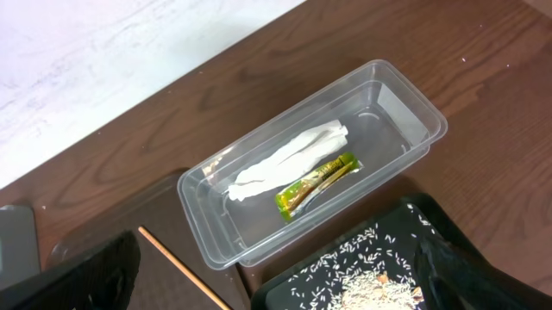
Does pixel x=203, y=64 fall at a range of less than 30 cm from the camera? Answer yes or no.
No
Camera-to-pixel x=430, y=257 range? In cm, please.
8.5
In this picture, how far from the camera is pixel x=501, y=240? In cm, please.
35.1
Tell me which of pixel x=166, y=114 and pixel x=358, y=270 sits nearer to the lens.
pixel x=358, y=270
